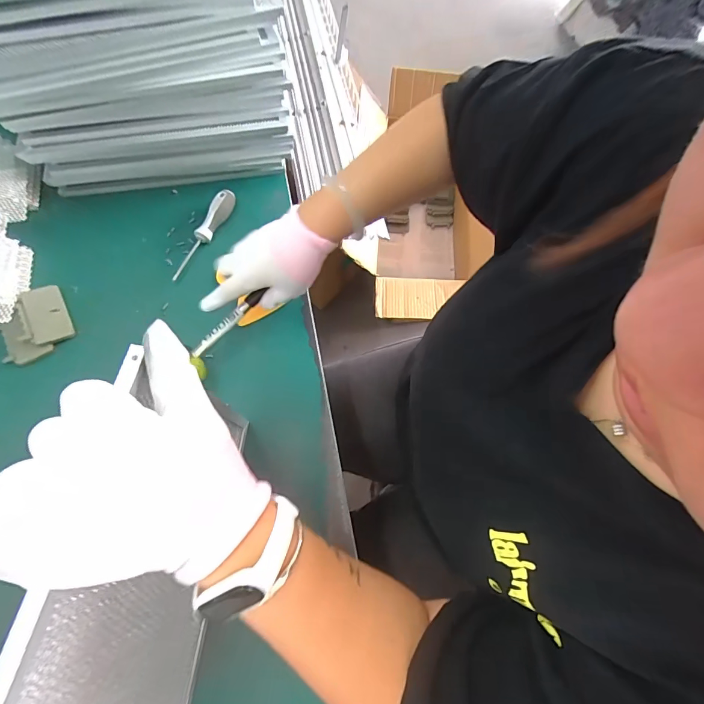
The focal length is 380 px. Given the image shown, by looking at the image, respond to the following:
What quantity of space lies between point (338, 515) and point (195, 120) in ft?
1.724

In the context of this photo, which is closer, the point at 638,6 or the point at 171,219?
the point at 171,219

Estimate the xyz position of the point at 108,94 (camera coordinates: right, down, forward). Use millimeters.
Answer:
(-272, -290, 453)

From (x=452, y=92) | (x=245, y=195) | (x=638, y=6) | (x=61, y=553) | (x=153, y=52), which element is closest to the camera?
(x=61, y=553)

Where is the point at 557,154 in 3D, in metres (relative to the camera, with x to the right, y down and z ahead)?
(0.143, -0.137, 0.253)

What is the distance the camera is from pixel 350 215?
1.369 ft

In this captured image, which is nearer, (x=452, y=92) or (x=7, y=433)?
(x=452, y=92)

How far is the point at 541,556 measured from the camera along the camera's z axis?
0.736ft

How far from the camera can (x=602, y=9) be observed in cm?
156.3

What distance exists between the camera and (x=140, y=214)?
1.954ft

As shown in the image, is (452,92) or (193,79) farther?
(193,79)

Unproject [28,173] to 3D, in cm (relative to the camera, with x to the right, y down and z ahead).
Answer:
(-43.9, -24.4, 55.9)

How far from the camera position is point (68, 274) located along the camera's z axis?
0.563m

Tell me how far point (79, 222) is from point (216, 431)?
51.1cm

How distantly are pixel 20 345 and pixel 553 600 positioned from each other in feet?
2.060

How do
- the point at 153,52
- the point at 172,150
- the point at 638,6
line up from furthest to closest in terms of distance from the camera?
the point at 638,6
the point at 172,150
the point at 153,52

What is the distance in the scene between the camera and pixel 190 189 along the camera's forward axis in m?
0.620

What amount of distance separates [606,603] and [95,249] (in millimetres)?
687

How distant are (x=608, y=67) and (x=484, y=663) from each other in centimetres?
38.1

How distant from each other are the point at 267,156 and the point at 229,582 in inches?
21.87

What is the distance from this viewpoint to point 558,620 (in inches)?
8.28

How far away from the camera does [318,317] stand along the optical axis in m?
1.383

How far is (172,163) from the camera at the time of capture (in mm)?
568
